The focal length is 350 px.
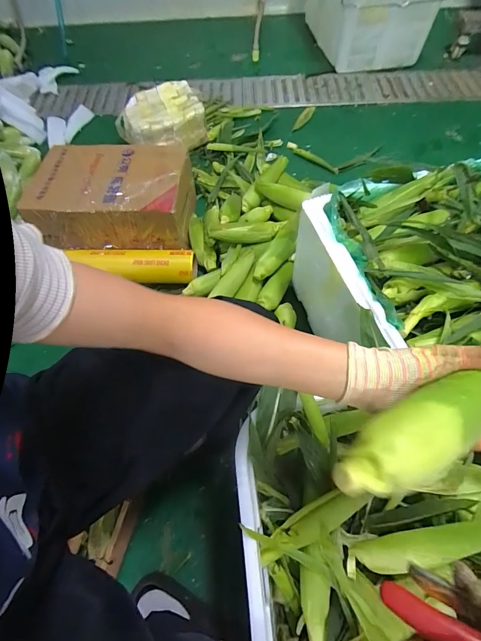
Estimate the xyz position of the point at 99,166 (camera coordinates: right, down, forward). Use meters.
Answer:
(-0.419, -0.458, 1.027)

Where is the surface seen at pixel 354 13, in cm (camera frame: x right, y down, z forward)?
(46.8, -126.1, 142.0)

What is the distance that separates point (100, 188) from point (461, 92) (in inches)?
63.63

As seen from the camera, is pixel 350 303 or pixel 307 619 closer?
pixel 307 619

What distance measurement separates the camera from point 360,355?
33.7 cm

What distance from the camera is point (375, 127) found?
4.668ft

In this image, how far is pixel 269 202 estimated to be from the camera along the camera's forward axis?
1.126 meters

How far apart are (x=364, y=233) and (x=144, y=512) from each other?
0.725m

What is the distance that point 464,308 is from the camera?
0.621 m

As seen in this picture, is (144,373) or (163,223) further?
(163,223)

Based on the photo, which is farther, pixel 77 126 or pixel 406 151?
pixel 77 126

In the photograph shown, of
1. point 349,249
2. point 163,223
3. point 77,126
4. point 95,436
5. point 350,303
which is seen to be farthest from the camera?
point 77,126

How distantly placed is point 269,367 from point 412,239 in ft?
1.598

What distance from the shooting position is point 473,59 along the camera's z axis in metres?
1.608

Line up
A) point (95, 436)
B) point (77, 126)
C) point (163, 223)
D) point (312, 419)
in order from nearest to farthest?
point (95, 436), point (312, 419), point (163, 223), point (77, 126)

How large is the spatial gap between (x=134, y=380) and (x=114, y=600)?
0.827 feet

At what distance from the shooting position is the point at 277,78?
1.479 metres

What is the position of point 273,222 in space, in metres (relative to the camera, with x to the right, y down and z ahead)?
(0.102, -0.305, 1.071)

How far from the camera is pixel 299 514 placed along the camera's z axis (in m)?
0.471

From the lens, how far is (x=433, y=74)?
5.026 feet

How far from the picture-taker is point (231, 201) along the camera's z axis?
1.186 meters

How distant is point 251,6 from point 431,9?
1.007 m

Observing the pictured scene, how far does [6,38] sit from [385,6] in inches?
73.35
